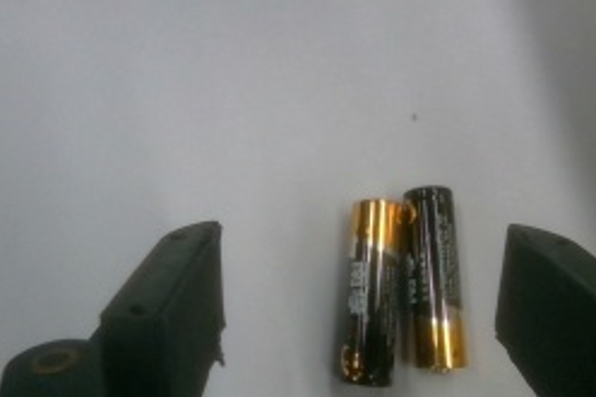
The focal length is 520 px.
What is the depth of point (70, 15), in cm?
16.0
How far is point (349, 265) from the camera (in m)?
0.140
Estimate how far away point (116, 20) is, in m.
0.160
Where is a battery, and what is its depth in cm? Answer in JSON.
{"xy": [433, 263], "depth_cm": 13.7}
